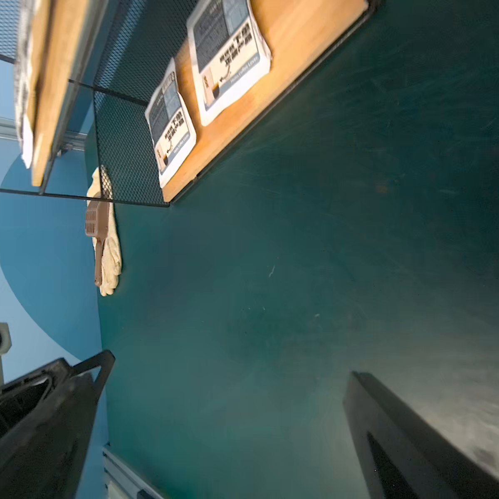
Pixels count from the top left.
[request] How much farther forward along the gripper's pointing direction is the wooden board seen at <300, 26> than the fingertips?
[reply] approx. 19.9 cm
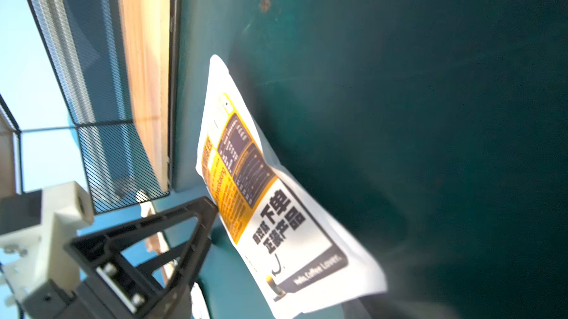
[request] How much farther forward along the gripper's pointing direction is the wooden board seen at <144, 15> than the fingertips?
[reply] approx. 17.5 cm
